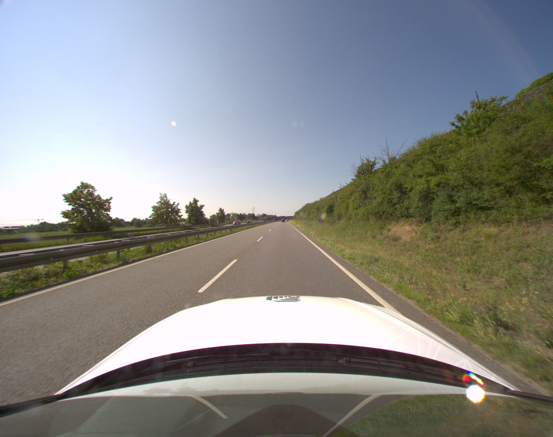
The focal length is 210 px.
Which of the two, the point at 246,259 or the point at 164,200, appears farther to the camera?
the point at 164,200

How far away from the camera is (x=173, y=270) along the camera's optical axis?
6.28 m

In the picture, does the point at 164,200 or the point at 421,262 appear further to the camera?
the point at 164,200

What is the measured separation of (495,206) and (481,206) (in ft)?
1.52

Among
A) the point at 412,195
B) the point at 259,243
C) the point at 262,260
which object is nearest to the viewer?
the point at 262,260

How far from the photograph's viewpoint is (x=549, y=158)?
628cm

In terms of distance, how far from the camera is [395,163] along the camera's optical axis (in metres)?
12.4

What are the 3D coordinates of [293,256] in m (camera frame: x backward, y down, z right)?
(-8.22, 1.53, 0.52)

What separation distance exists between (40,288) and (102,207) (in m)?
22.8

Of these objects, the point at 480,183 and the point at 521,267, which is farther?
the point at 480,183

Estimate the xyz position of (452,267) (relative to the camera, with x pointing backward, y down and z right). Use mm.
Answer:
(-5914, 1429, 4928)

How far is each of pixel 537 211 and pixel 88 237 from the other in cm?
2726

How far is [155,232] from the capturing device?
1104 inches

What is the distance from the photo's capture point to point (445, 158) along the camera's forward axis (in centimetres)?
1118

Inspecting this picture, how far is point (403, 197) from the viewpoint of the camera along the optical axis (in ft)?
40.0

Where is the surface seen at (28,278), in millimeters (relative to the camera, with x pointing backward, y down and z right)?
(-5524, 1619, -6720)

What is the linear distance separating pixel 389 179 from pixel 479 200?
19.1 ft

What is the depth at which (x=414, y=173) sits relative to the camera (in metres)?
11.2

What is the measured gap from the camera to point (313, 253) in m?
8.92

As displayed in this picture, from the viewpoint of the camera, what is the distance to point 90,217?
22.2 m

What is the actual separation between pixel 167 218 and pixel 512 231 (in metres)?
41.6

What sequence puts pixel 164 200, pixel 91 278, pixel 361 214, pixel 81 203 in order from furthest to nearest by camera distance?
pixel 164 200, pixel 81 203, pixel 361 214, pixel 91 278

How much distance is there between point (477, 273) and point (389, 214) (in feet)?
27.8
